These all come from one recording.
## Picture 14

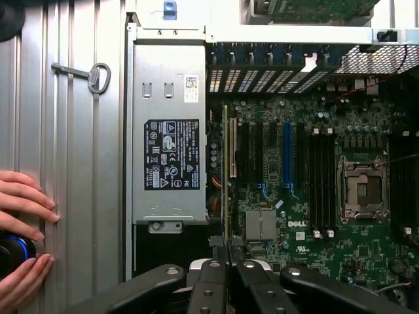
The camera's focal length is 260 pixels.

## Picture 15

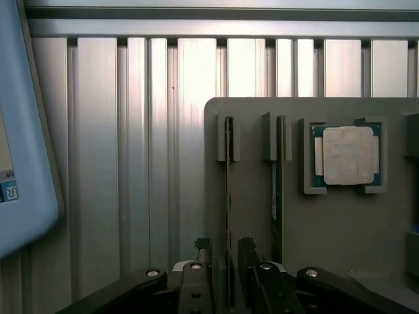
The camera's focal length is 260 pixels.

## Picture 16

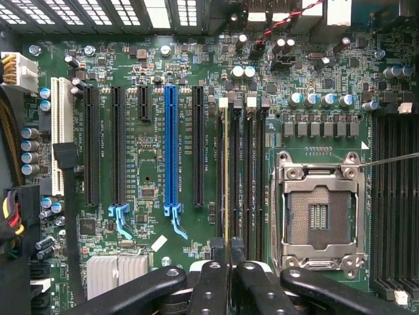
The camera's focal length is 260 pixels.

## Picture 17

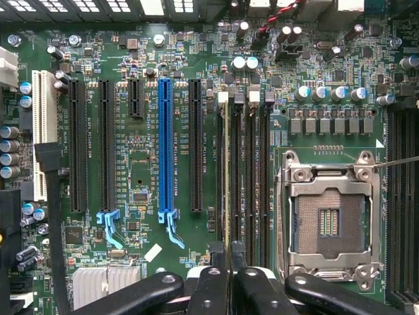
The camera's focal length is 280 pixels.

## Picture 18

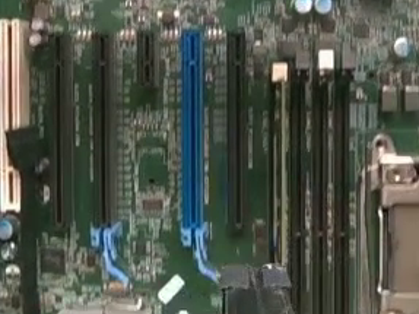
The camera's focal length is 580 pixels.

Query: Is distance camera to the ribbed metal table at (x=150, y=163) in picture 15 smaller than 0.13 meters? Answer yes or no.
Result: No
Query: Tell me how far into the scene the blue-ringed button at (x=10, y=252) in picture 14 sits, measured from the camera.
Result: 0.357 meters
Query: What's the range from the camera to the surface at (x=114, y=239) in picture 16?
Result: 0.202 meters
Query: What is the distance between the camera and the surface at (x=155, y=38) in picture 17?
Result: 0.195 meters
